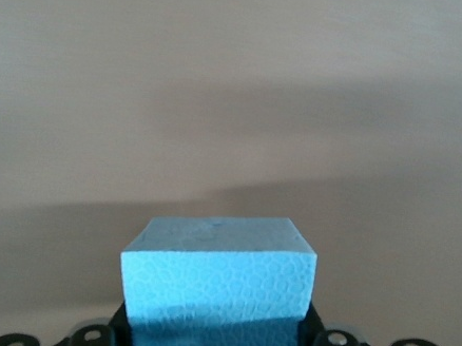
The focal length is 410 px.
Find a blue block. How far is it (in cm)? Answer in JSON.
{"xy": [218, 286], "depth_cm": 12.2}
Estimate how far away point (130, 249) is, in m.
0.123
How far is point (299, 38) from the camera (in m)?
0.231
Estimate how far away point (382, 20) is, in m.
0.239
